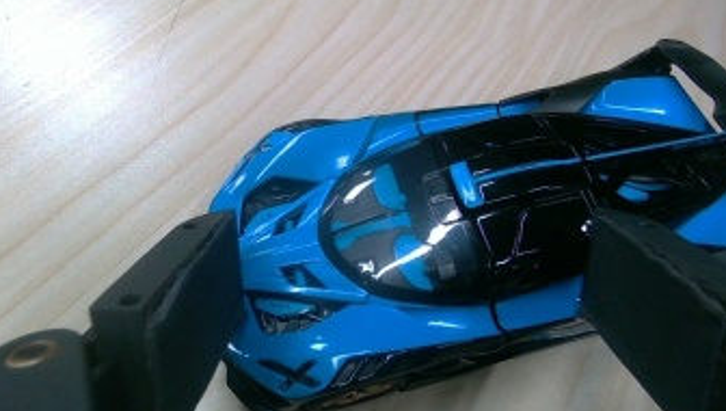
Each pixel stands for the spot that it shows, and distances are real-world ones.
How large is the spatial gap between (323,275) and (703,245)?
0.261ft

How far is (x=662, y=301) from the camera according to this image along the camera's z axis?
2.65 inches

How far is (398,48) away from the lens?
17.4 centimetres

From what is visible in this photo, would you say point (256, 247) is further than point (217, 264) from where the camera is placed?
Yes

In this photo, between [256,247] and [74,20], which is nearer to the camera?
[256,247]

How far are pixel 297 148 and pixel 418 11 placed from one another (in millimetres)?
102

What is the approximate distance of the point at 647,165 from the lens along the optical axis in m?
0.11

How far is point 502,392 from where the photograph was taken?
11.2cm

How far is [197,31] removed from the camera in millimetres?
171

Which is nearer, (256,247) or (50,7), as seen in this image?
(256,247)

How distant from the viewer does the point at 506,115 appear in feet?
0.40

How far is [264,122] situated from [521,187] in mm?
86

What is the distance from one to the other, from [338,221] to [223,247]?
0.03 m

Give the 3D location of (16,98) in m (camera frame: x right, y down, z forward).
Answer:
(-0.111, -0.034, 0.150)

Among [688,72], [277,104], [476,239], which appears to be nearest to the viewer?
[476,239]

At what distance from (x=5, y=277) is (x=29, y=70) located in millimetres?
76

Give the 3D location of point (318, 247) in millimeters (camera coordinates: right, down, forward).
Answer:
(-10, 9, 104)

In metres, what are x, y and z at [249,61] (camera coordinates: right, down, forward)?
(-0.040, -0.051, 0.165)

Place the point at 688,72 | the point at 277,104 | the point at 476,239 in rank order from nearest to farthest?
the point at 476,239, the point at 688,72, the point at 277,104

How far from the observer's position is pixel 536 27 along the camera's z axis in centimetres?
18.5

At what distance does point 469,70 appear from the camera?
170 millimetres

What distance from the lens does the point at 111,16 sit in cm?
17.3
